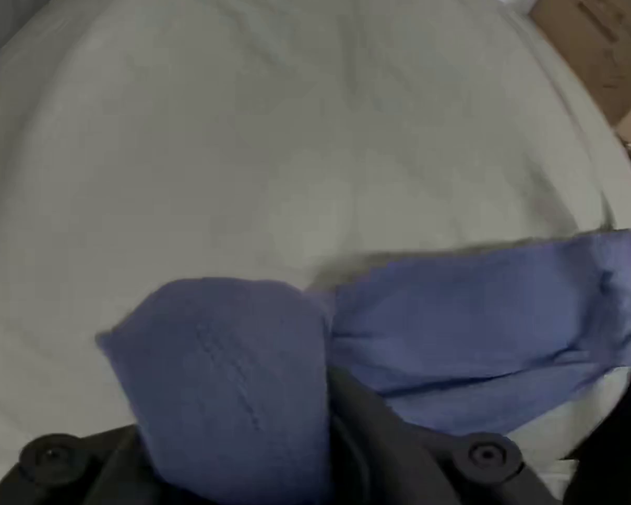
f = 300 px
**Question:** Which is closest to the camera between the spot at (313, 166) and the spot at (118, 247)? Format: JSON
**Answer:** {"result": "spot at (118, 247)"}

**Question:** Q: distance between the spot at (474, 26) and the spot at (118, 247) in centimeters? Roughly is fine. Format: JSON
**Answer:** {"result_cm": 72}

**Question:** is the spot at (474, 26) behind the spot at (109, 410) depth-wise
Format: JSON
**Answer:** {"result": true}

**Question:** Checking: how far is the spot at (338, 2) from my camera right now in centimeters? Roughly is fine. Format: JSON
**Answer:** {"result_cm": 35}

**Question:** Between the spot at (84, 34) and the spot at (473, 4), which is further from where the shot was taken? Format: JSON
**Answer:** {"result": "spot at (473, 4)"}

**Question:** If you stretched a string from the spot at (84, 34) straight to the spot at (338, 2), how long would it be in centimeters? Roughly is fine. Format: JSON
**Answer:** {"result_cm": 38}

